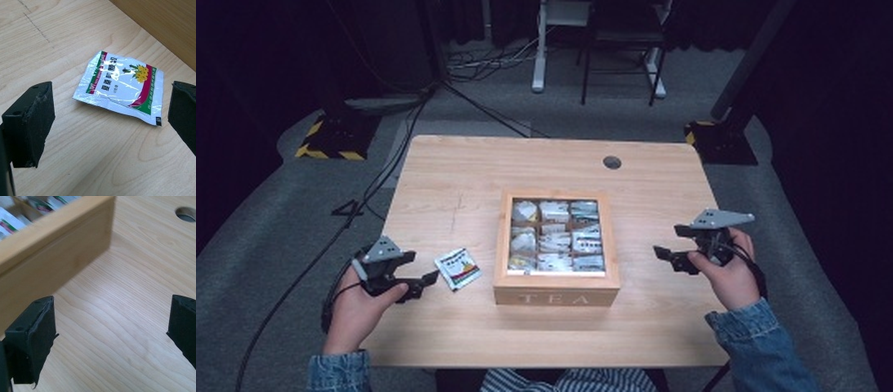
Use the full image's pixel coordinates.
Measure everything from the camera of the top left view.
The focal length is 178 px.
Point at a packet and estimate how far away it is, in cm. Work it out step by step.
Location: (120, 86)
Opposite edges: (84, 72), (161, 97)
Span in the image = √((161 − 84)² + (97 − 72)²) = 81 px
Real span ≈ 8.1 cm
Depth = focal length × real span ÷ span in the image = 178 × 8.1 ÷ 81 = 17.8 cm
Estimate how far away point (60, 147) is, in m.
0.147
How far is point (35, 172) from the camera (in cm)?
13.7
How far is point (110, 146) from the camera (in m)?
0.152
